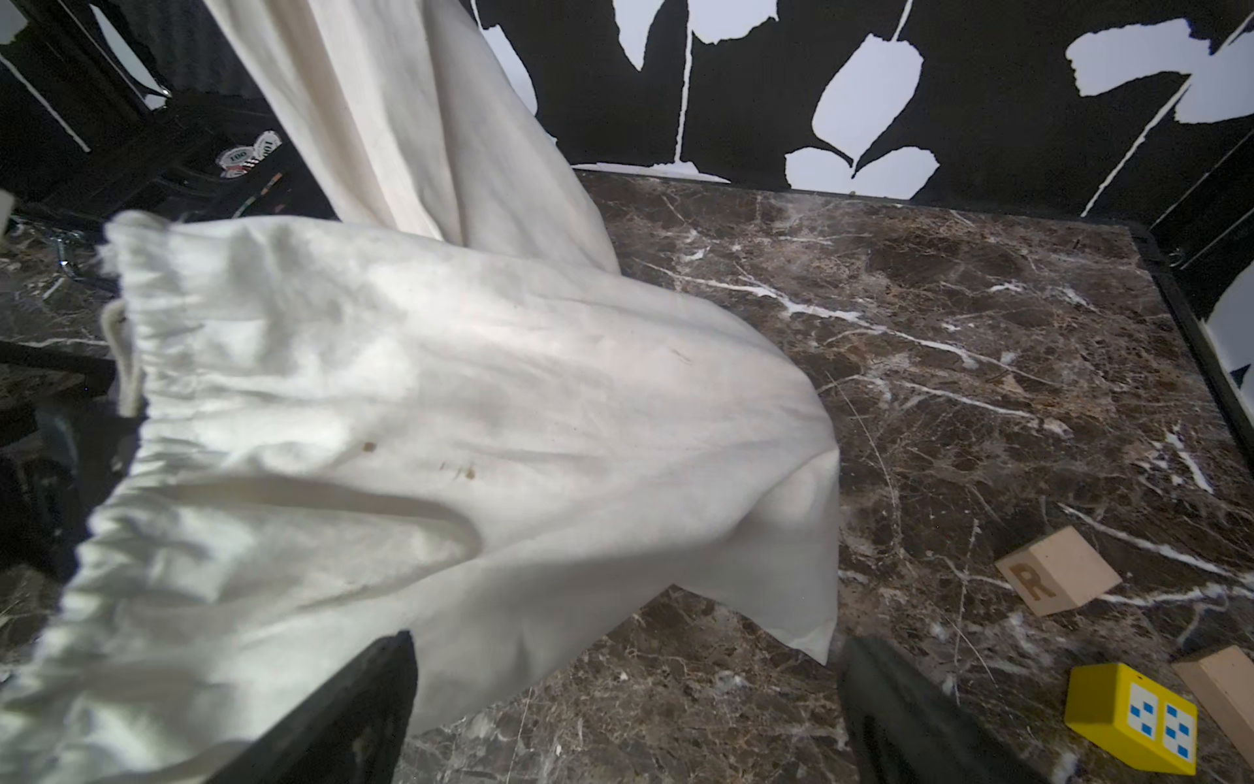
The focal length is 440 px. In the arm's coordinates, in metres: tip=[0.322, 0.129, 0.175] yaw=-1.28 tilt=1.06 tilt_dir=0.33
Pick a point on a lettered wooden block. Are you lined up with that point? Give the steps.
Lettered wooden block: at (1054, 570)
Where the gripper would land, going straight down: (645, 696)
Offset right in the image ≈ 0.216 m
Offset up in the image ≈ 0.051 m
Image right, in the arm's axes = (cos(yaw), sin(yaw)) = (cos(-1.28), sin(-1.28)) = (0.287, -0.958)
Image up, in the arm's axes = (-sin(yaw), cos(yaw)) = (0.958, 0.287)
Move = offset right × image right + offset up × image up = 0.216 × (0.287, -0.958) + 0.051 × (0.958, 0.287) = (0.111, -0.192) m
Target = tip + move = (0.322, 0.129) + (0.111, -0.192) = (0.433, -0.063) m
Length of the move = √(0.111² + (-0.192)²) = 0.222 m
Lined up (within 0.02 m)? 0.222 ≥ 0.02, so no
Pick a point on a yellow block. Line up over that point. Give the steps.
Yellow block: at (1130, 719)
Where the gripper would land, going straight down: (645, 696)
Offset right in the image ≈ 0.218 m
Offset up in the image ≈ -0.009 m
Image right, in the arm's axes = (cos(yaw), sin(yaw)) = (cos(-1.28), sin(-1.28)) = (0.287, -0.958)
Image up, in the arm's axes = (-sin(yaw), cos(yaw)) = (0.958, 0.287)
Move = offset right × image right + offset up × image up = 0.218 × (0.287, -0.958) + (-0.009) × (0.958, 0.287) = (0.054, -0.211) m
Target = tip + move = (0.322, 0.129) + (0.054, -0.211) = (0.376, -0.082) m
Length of the move = √(0.054² + (-0.211)²) = 0.218 m
Already lined up (within 0.02 m)? 0.218 ≥ 0.02, so no
